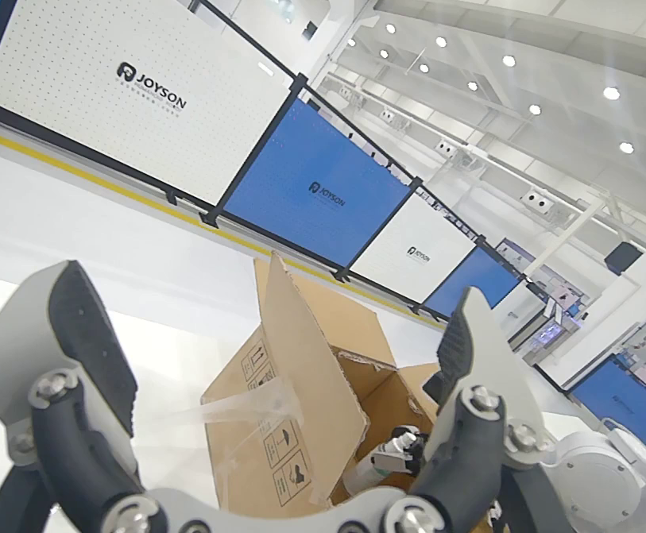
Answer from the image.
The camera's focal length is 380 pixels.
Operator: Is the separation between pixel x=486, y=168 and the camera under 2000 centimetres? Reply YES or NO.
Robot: YES
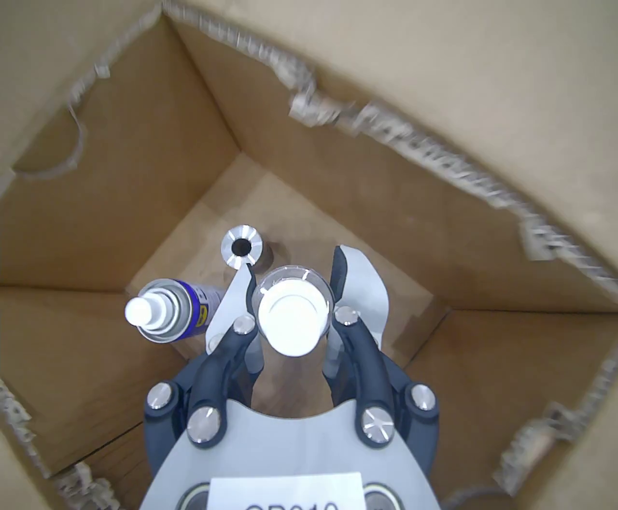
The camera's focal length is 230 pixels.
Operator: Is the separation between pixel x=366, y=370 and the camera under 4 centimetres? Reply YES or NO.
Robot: NO
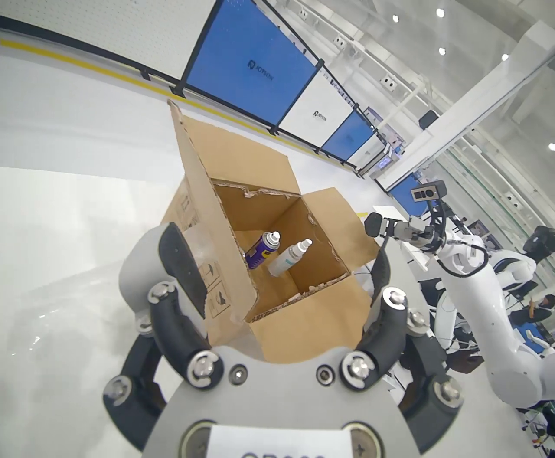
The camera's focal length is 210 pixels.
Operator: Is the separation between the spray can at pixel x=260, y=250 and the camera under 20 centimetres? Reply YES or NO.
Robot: NO
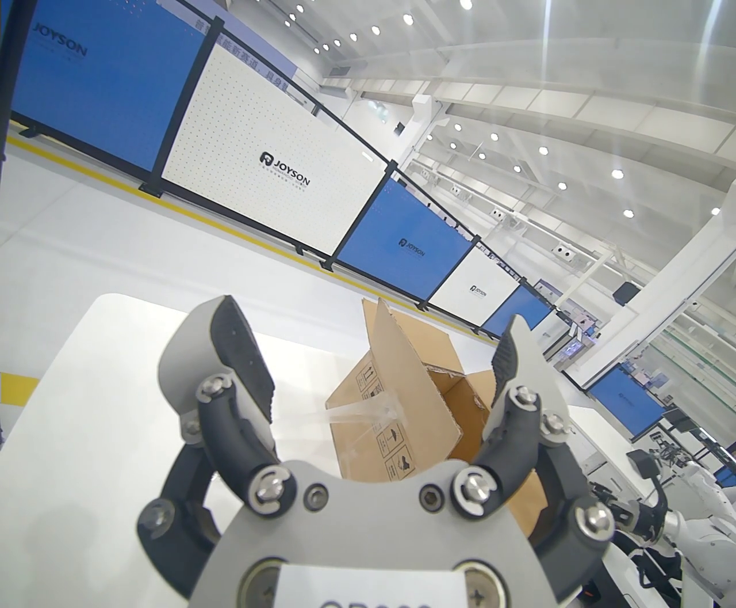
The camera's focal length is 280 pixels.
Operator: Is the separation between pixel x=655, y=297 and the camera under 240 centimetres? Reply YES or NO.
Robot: NO
